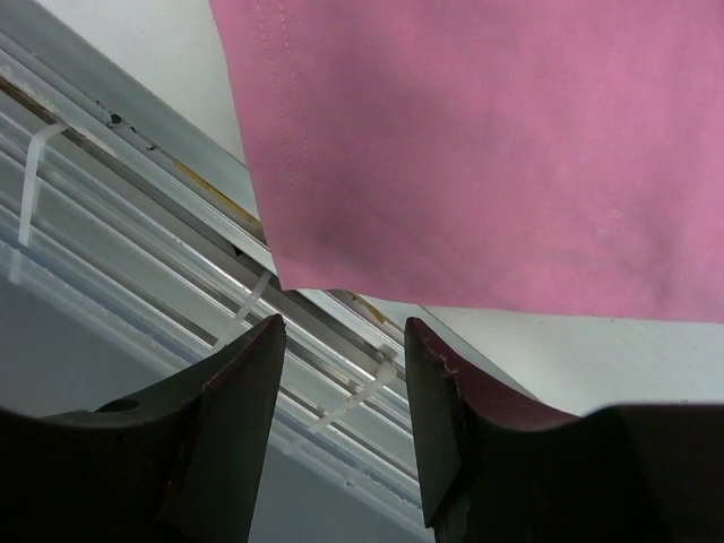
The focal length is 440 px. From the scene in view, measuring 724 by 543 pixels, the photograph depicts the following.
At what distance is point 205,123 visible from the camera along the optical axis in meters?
0.14

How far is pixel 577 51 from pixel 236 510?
0.13 meters

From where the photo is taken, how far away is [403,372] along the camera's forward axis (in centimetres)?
19.5

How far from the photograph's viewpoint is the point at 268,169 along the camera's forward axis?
5.80 inches

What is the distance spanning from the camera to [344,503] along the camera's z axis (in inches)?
10.89

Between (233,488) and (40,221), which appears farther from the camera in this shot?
(40,221)

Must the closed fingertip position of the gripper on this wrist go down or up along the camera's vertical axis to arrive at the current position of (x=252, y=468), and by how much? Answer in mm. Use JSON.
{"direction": "down", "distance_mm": 31}

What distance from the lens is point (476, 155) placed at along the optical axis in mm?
128

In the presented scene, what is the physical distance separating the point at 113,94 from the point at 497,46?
0.414ft

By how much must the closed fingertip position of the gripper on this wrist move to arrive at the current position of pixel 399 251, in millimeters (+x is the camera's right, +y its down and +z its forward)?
(19, -26, 5)

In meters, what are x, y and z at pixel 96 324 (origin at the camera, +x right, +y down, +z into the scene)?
(-0.137, 0.024, 0.227)

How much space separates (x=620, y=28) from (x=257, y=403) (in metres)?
0.13

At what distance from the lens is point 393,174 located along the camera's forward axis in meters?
0.14

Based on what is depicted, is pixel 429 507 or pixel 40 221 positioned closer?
pixel 429 507

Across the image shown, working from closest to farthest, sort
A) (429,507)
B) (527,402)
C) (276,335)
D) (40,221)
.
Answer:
1. (527,402)
2. (429,507)
3. (276,335)
4. (40,221)

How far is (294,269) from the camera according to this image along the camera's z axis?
0.17 metres

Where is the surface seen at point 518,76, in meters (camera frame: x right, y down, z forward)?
(0.040, -0.052, 0.114)

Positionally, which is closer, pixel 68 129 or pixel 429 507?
pixel 429 507

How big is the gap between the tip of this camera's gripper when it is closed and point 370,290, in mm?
24

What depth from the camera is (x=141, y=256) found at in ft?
0.63

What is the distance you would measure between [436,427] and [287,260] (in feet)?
0.31

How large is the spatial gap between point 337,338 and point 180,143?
0.10 metres

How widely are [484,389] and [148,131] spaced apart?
0.14 m

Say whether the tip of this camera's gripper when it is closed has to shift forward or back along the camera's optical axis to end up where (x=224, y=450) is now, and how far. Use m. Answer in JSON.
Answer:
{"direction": "back", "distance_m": 0.064}

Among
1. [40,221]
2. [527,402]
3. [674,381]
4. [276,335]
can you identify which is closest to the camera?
[527,402]

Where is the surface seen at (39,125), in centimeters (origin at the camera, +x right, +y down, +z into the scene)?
(-12.2, -5.8, 16.5)

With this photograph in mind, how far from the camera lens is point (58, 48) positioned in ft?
0.47
